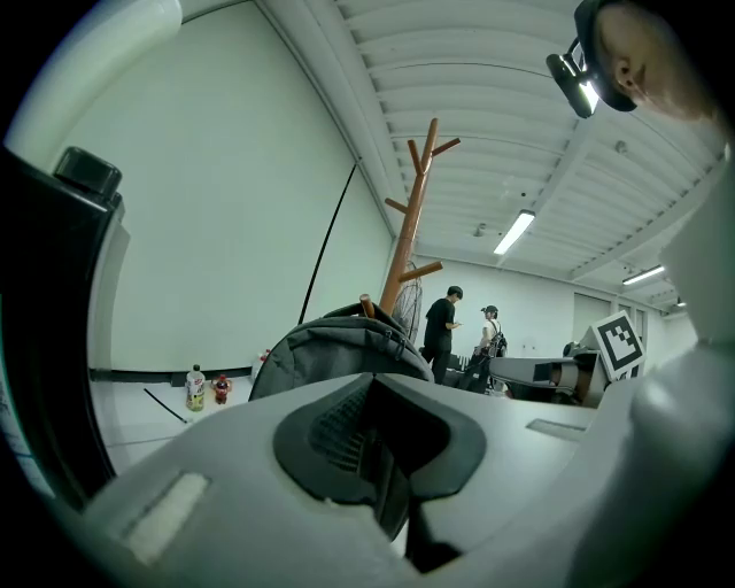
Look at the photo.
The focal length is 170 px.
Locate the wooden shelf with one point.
I can't answer that: there isn't a wooden shelf in the photo.
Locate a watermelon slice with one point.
No watermelon slice in view, so I can't say.
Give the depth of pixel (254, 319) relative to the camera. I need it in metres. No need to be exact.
~0.96 meters.
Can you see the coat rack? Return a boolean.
True
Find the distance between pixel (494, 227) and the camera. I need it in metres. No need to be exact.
~2.41 meters.
